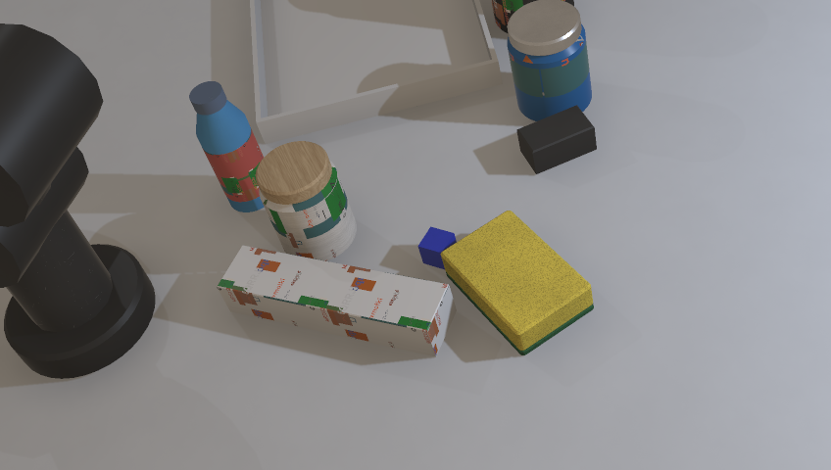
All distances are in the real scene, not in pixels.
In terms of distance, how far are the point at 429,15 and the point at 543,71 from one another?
24.2 centimetres

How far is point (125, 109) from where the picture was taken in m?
1.151

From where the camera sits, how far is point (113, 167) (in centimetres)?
109.0

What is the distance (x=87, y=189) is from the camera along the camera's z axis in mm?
1075

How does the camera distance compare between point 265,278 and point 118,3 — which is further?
point 118,3

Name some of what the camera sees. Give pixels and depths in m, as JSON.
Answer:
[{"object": "sponge", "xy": [517, 282], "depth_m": 0.842}, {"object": "jar", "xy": [306, 201], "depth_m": 0.884}]

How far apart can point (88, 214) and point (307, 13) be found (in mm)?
340

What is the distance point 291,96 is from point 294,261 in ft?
0.868

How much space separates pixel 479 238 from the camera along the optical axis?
0.881 metres

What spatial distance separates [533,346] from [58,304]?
39.4 cm

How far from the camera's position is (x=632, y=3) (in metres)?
1.091

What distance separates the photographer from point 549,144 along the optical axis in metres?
0.938

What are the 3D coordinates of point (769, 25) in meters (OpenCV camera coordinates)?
(0.344, -0.203, 1.026)

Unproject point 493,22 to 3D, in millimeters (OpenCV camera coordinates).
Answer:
(83, -226, 1119)

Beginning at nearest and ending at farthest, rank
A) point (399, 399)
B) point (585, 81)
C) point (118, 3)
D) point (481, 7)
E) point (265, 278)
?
point (399, 399)
point (265, 278)
point (585, 81)
point (481, 7)
point (118, 3)

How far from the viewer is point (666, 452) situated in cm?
75.2

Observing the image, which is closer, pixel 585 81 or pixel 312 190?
pixel 312 190

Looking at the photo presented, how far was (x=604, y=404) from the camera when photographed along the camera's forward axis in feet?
2.587
